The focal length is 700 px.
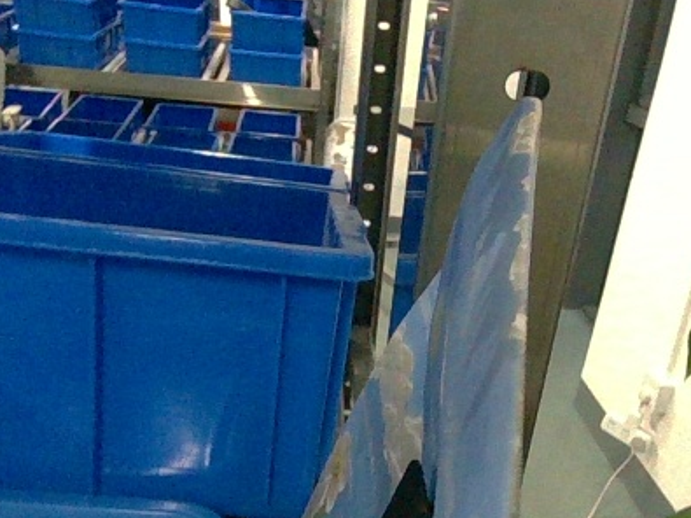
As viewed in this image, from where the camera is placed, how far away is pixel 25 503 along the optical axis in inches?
15.24

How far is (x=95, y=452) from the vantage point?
399mm

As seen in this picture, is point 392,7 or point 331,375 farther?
point 392,7

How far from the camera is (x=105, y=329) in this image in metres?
0.384

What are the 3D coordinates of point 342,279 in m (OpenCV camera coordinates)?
(-0.002, 0.011, 0.377)

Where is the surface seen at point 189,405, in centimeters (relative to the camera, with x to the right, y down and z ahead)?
(-8.8, 8.3, 39.6)

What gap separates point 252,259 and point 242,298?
0.97 inches

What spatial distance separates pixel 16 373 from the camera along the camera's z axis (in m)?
0.387

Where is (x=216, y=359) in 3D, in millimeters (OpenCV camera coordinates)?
(-72, 57, 391)

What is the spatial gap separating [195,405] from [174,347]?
3.6cm

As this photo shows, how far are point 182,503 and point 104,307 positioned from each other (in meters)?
0.122

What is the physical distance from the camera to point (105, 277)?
14.82 inches

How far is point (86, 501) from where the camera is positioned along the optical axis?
395mm

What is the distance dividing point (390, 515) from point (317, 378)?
320 mm

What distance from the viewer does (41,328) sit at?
0.382 metres

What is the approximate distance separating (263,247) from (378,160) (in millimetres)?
522

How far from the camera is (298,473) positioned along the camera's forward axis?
16.11 inches

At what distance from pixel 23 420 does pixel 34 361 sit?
0.037m

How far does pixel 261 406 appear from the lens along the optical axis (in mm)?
398
